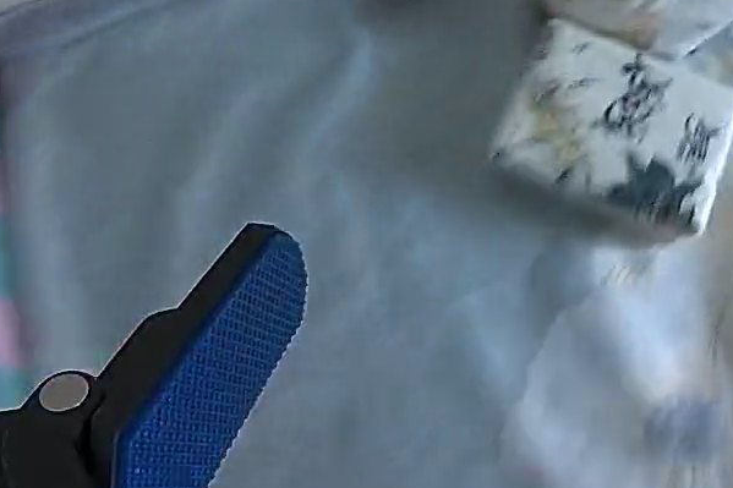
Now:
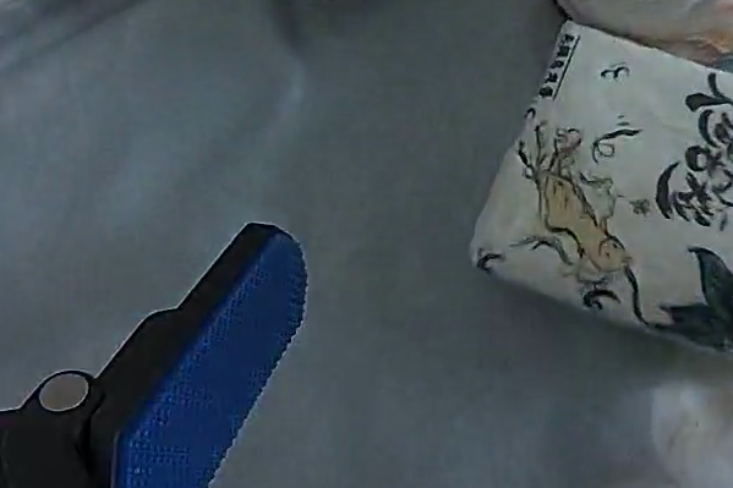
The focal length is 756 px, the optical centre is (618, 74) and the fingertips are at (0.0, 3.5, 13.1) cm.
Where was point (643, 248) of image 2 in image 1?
[594, 149]
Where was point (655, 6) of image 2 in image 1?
[608, 11]
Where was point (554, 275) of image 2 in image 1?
[540, 164]
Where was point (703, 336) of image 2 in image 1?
[627, 204]
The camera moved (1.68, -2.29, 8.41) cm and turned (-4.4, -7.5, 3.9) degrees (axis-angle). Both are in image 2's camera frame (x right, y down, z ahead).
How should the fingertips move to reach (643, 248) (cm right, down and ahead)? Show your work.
In image 1: (594, 149)
Lens distortion: small
Corrected for the turn = (594, 149) rotated by (4.4, 7.5, -3.9) degrees = (696, 89)
Parallax in y = 89 − 248 = -159 px
Pixels from centre = 89 − 74 = 15 px
Depth = (focal length × move down − pixels from centre × move ahead) ÷ parallax = (756 × (-2.29) − 15 × 8.41) ÷ (-159) = (-1731.24 − 126.15) ÷ (-159) = -1857.39 ÷ (-159) = 11.7 cm
Right of the camera = (x − centre x) × depth ÷ focal length = (643 − 618) × 11.7 ÷ 756 = 0.4 cm
Down from the camera = (y − centre y) × depth ÷ focal length = (248 − 74) × 11.7 ÷ 756 = 2.7 cm
Offset = (right, down, depth) − fingertips = (0.4, 2.7, 11.7) − (0.0, 3.5, 13.1) = (0.4, -0.8, -1.4) cm
Is that point where the fingertips would close? maybe
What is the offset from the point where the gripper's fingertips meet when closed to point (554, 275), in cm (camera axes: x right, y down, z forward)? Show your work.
In image 1: (540, 164)
Lens distortion: small
Corrected for the turn = (540, 164) rotated by (4.4, 7.5, -3.9) degrees = (644, 107)
Parallax in y = 107 − 275 = -168 px
Pixels from centre = 107 − 74 = 33 px
Depth = (focal length × move down − pixels from centre × move ahead) ÷ parallax = (756 × (-2.29) − 33 × 8.41) ÷ (-168) = (-1731.24 − 277.53) ÷ (-168) = -2008.77 ÷ (-168) = 12.0 cm
Right of the camera = (x − centre x) × depth ÷ focal length = (554 − 618) × 12.0 ÷ 756 = -1.0 cm
Down from the camera = (y − centre y) × depth ÷ focal length = (275 − 74) × 12.0 ÷ 756 = 3.2 cm
Offset = (right, down, depth) − fingertips = (-1.0, 3.2, 12.0) − (0.0, 3.5, 13.1) = (-1.0, -0.3, -1.1) cm
Is that point where the fingertips would close? yes
